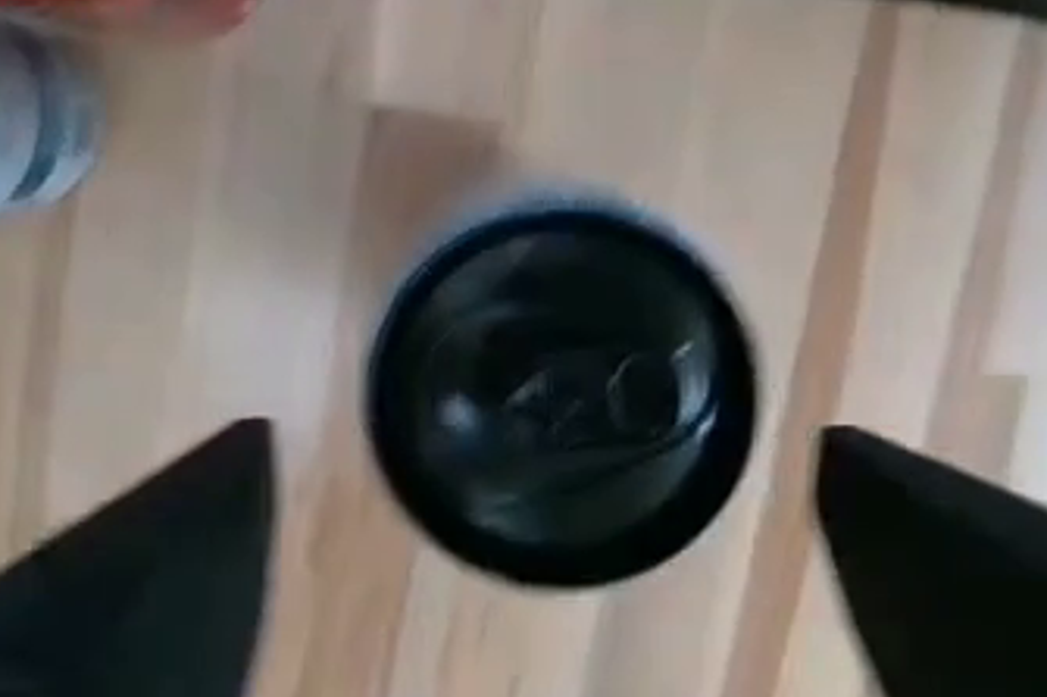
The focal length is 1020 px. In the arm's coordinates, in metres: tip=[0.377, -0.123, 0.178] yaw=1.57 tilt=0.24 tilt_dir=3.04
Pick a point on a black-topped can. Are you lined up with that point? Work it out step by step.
Black-topped can: pixel (564, 361)
Spot straight below the gripper: (548, 399)
Gap right in the image: about 0.002 m
Gap up in the image: about 0.005 m
Image right, in the arm's axes = (cos(yaw), sin(yaw)) = (cos(1.57), sin(1.57)) = (0.001, 1.000)
Image up, in the arm's axes = (-sin(yaw), cos(yaw)) = (-1.000, 0.001)
Move = gap right * image right + gap up * image up = 0.002 * (0.001, 1.000) + 0.005 * (-1.000, 0.001) = (-0.005, 0.002) m
New position = tip + move = (0.377, -0.123) + (-0.005, 0.002) = (0.372, -0.121) m
Length of the move = sqrt((-0.005)^2 + 0.002^2) = 0.005 m
Lined up (within 0.02 m)? 0.005 < 0.02, so yes
